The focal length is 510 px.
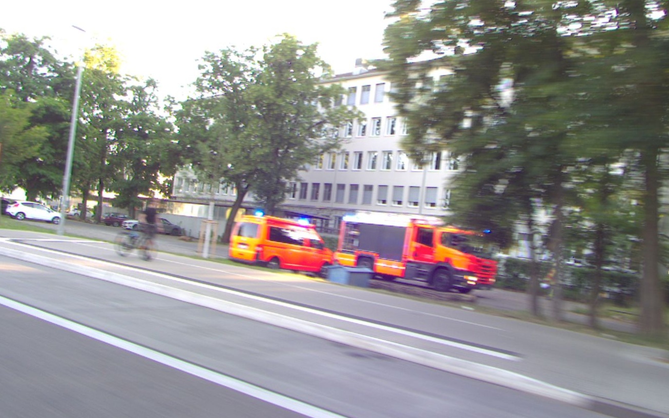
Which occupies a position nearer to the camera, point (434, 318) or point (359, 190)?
point (434, 318)

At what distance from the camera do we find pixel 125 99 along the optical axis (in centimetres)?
6592

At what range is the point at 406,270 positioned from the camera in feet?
75.1

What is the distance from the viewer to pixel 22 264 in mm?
12638

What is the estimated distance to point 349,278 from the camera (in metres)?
18.0

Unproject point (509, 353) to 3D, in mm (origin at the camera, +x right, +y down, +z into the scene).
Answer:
(2721, 2157, 7617)

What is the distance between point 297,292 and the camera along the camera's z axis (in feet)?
38.5

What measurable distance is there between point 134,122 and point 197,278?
1921 inches

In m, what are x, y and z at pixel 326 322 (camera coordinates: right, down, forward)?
(-0.13, 1.88, 8.61)

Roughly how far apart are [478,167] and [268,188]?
1061 inches

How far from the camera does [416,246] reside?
21.9 metres

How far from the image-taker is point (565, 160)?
11.1 metres

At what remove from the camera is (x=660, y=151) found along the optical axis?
28.8ft

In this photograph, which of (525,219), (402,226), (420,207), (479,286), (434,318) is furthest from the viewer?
(420,207)

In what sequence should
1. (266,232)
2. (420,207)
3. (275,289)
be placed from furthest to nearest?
(420,207)
(266,232)
(275,289)

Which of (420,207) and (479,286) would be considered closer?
(479,286)

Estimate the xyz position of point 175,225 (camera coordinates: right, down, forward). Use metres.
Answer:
(-15.64, 1.66, 50.59)

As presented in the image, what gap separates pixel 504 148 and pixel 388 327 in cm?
618

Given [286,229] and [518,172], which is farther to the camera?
[286,229]

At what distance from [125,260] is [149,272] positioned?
2.40 m

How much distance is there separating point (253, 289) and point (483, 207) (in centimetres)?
647

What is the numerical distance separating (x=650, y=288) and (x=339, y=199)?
4063 cm

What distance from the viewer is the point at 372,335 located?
7905 millimetres
